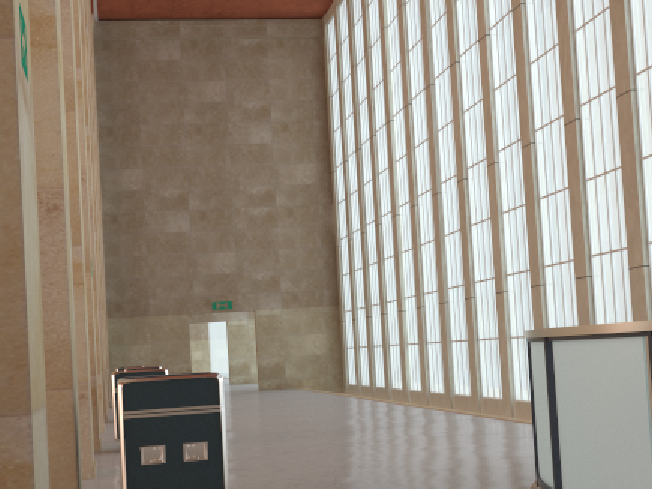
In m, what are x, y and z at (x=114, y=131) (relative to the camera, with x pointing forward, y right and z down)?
(61.35, -9.58, -5.15)

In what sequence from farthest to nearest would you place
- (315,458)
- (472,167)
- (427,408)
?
(472,167)
(427,408)
(315,458)

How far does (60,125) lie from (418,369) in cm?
3369

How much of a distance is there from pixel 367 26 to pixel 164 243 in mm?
15241

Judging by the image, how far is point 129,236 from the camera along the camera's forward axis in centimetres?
6105

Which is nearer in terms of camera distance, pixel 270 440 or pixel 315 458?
pixel 315 458

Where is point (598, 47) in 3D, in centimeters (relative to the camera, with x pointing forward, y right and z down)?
(2797, 581, -420)

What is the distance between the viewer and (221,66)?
62.4 m

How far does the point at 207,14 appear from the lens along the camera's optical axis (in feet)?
201

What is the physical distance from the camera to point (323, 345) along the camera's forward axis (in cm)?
6195

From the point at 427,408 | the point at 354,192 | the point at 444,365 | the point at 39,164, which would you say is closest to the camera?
the point at 39,164

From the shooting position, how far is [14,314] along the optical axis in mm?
7312

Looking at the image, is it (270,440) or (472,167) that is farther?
(472,167)

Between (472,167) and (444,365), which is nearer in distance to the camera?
(472,167)

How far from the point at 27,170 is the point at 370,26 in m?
45.3

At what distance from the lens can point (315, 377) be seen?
61.8m

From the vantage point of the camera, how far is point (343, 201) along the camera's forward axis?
198 ft

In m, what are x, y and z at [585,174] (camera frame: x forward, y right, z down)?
(29.04, 5.74, -1.54)

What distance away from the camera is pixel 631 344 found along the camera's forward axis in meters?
10.5

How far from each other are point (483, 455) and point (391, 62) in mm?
30890

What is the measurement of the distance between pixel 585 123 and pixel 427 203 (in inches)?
606

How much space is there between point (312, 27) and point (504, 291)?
99.8 feet

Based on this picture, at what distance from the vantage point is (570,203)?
97.6ft
